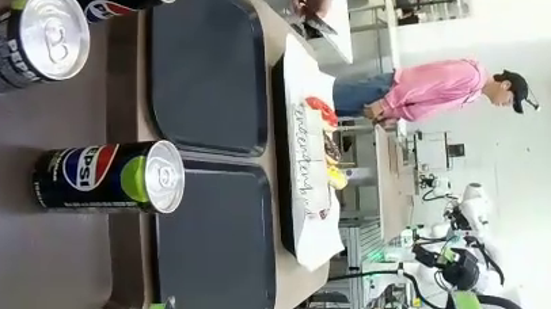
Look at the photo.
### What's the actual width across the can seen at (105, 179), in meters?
Somewhere near 0.05m.

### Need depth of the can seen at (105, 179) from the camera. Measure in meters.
About 0.32m from the camera.

